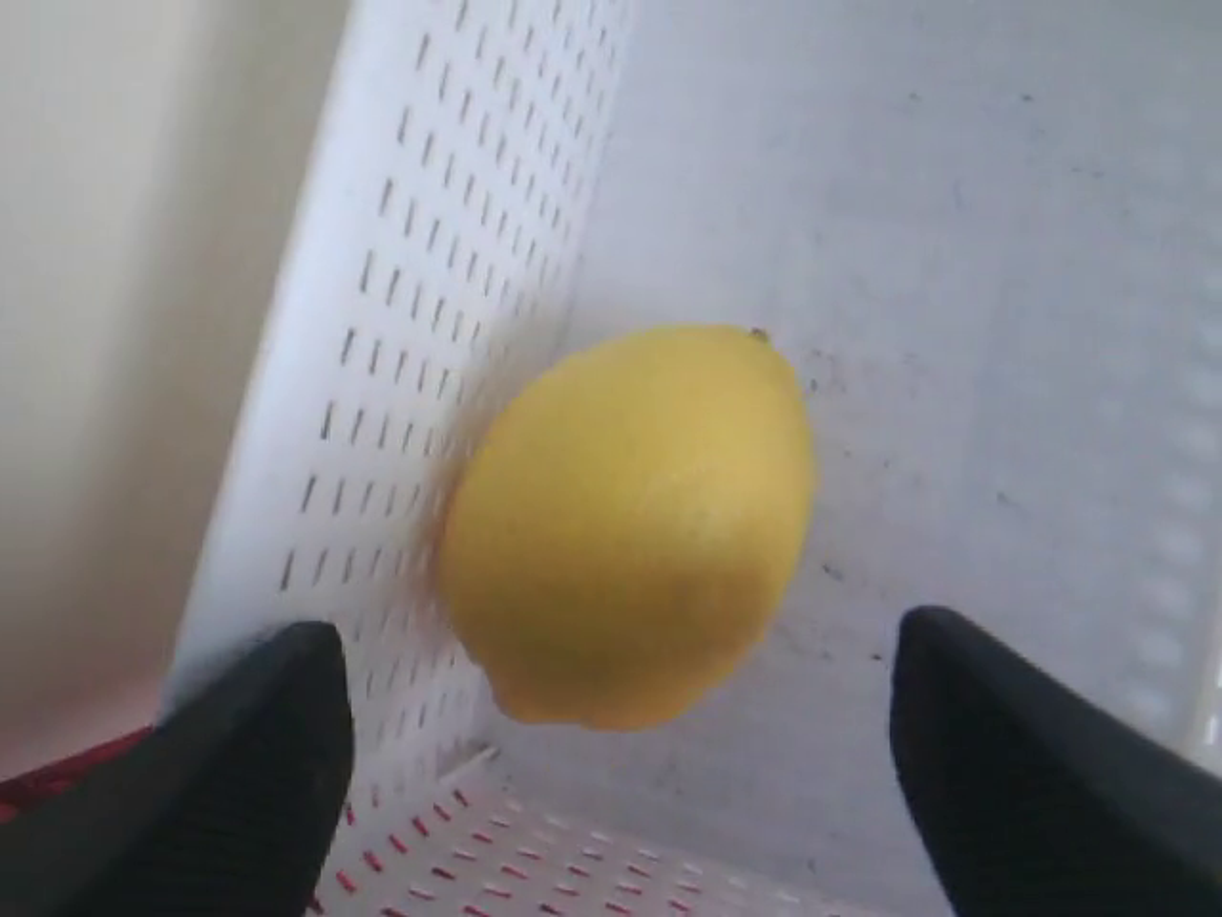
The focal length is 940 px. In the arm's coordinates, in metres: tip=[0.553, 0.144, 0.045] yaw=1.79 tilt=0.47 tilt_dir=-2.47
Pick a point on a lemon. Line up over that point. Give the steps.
Lemon: pixel (631, 516)
Where the gripper would land: (637, 666)
Offset right in the image ~ -0.002 m
Offset up in the image ~ 0.021 m
Image right, in the arm's axes = (cos(yaw), sin(yaw)) = (cos(1.79), sin(1.79)) = (-0.217, 0.976)
Image up, in the arm's axes = (-sin(yaw), cos(yaw)) = (-0.976, -0.217)
Move = offset right * image right + offset up * image up = -0.002 * (-0.217, 0.976) + 0.021 * (-0.976, -0.217) = (-0.020, -0.007) m
Goal = tip + move = (0.553, 0.144) + (-0.020, -0.007) = (0.533, 0.137) m
Length of the move = sqrt((-0.020)**2 + (-0.007)**2) = 0.021 m
Already lined up (within 0.02 m)? 0.021 >= 0.02, so no
